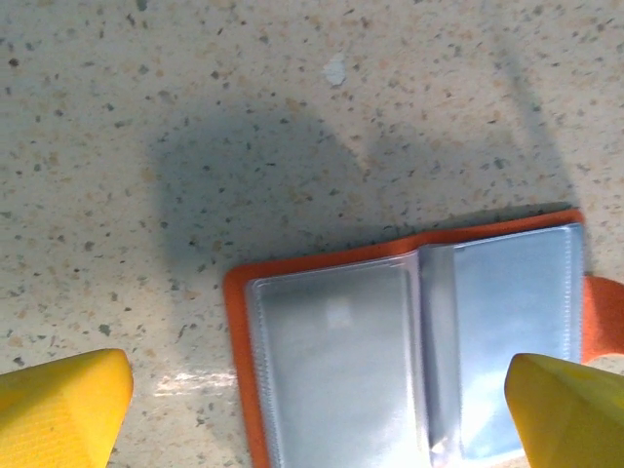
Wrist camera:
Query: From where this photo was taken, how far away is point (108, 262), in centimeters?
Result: 12.4 cm
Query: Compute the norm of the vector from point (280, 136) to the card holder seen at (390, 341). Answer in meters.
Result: 0.083 m
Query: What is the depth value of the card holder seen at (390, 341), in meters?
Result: 0.139 m
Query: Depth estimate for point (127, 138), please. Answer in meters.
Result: 0.120 m
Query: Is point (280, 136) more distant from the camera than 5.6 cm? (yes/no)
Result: yes
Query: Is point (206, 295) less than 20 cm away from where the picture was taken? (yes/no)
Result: yes
